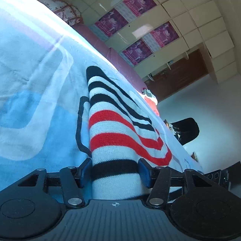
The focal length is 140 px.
Input: Camera-to-pixel column 4, row 145 range in centimeters?
Output: 9 centimeters
Input: is the pale blue bed cover at pixel column 23, row 92 more distant from the lens than the black chair at pixel column 186, row 129
Output: no
Input: Please give distance of the black chair at pixel column 186, row 129 from the pale blue bed cover at pixel column 23, row 92. (Unit: centimeters)
Output: 318 centimeters
Input: As seen in the photo, which lies farther from the camera: pixel column 199, row 38 or pixel column 171, row 70?
Output: pixel column 171, row 70
